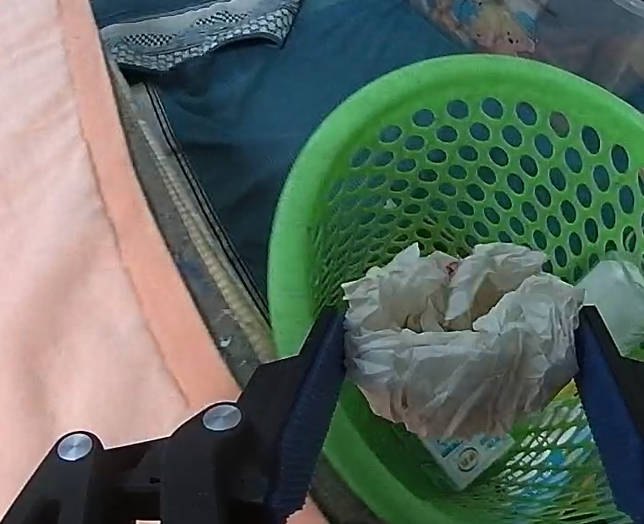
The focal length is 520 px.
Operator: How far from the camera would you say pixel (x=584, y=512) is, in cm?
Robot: 22.8 centimetres
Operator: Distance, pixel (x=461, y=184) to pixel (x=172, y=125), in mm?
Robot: 425 millimetres
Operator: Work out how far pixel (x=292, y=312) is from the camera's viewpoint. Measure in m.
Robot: 0.184 metres
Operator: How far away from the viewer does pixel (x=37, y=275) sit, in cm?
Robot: 20.3 centimetres
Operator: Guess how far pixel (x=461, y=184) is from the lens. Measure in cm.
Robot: 33.8 centimetres
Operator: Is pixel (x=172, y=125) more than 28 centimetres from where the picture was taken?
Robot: yes
